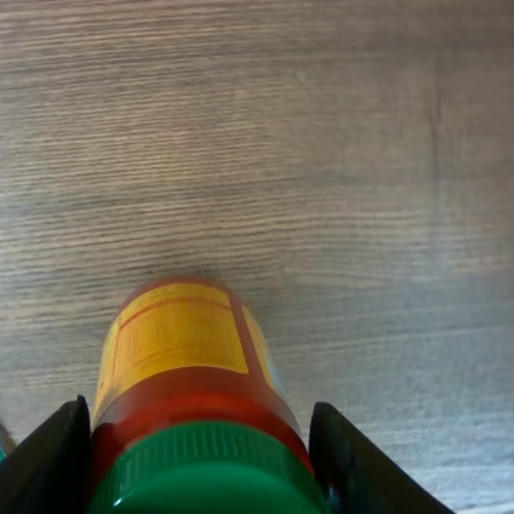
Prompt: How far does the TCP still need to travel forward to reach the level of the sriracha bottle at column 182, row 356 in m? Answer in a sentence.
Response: In the pointing direction, the distance still to close between the jaws and the sriracha bottle at column 182, row 356 is 0.010 m.

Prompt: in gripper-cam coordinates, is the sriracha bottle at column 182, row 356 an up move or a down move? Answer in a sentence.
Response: To be aimed dead at the sriracha bottle at column 182, row 356, I should move in my camera view up.

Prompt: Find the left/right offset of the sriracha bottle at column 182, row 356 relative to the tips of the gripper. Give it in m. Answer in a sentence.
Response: To be in line with the sriracha bottle at column 182, row 356, the fingertips should slide 0.004 m to the left.

